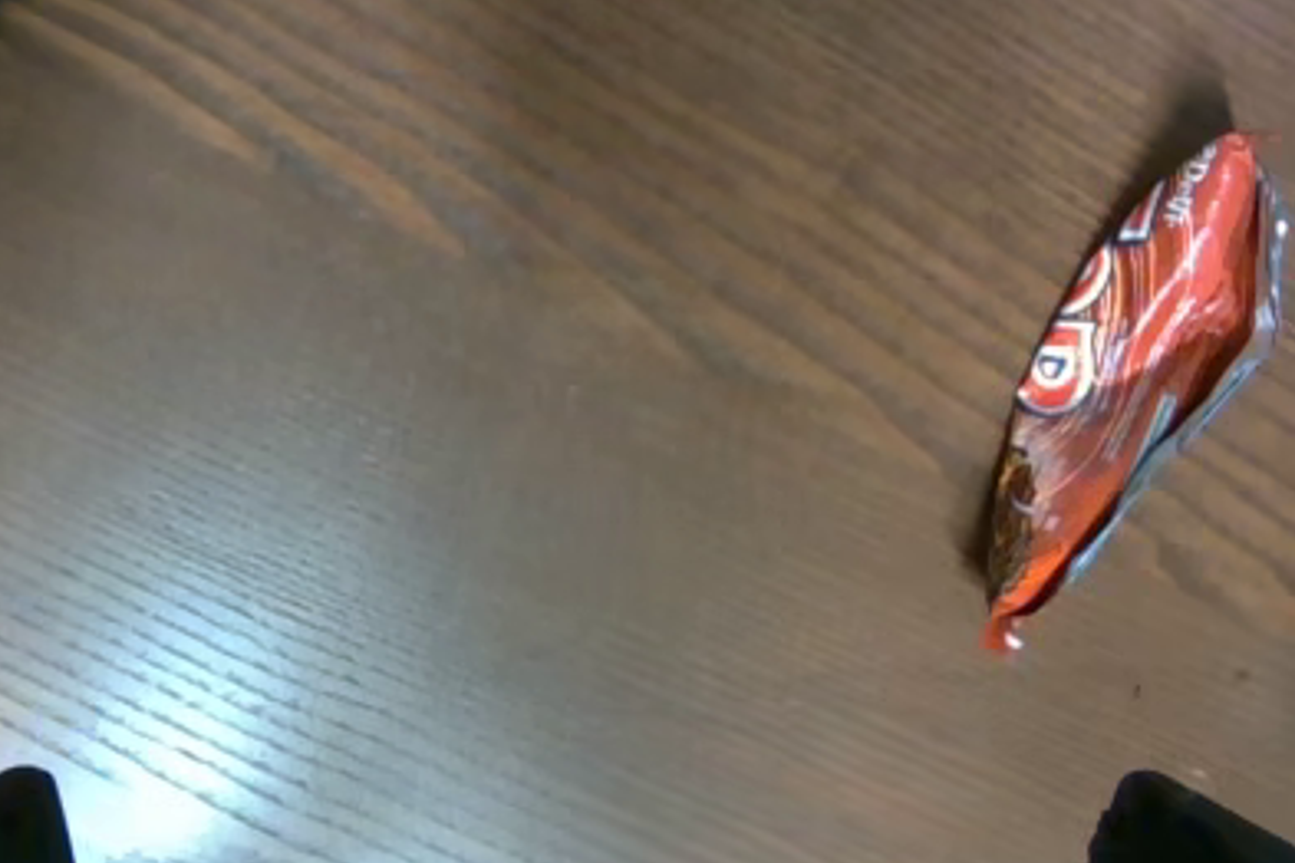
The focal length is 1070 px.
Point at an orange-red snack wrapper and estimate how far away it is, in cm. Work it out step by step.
Position in the image: (1158, 334)
Opposite edges: (1048, 331), (1181, 444)
Apparent size = √((1181 - 1048)² + (444 - 331)²) = 175 px
Physical size ≈ 5.1 cm
Depth = focal length · physical size / apparent size = 1070 · 5.1 / 175 = 31.2 cm
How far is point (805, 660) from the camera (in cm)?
33.4
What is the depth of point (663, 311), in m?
0.319
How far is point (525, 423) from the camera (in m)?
0.317
